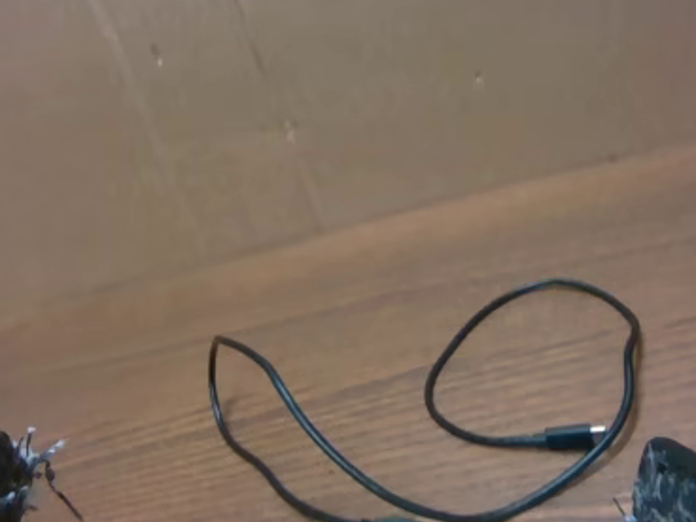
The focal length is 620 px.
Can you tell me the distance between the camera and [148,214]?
2.235ft

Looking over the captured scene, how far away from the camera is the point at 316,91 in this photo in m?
0.59

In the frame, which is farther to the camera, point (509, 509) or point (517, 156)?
point (517, 156)

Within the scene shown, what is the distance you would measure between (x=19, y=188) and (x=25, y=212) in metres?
0.03

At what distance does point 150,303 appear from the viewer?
2.128 feet

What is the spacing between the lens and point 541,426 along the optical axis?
334 mm

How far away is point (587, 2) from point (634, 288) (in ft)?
0.89

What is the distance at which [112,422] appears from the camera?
1.554 feet

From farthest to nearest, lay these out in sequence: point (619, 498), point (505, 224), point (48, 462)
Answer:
point (505, 224) > point (48, 462) > point (619, 498)

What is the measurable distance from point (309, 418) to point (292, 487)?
0.05 metres

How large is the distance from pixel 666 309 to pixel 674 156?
229mm

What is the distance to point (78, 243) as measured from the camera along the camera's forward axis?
71.1 centimetres

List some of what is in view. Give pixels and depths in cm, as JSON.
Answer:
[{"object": "brown cardboard wall", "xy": [305, 57], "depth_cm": 57.9}]

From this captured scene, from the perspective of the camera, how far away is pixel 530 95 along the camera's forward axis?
568mm

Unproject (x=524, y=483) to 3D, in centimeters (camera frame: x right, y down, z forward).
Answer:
(8.7, 10.9, 30.7)

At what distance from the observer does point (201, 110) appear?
2.024ft

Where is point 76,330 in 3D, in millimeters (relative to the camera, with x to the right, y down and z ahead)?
(-291, 74, 654)

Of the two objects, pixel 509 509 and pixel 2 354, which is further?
pixel 2 354
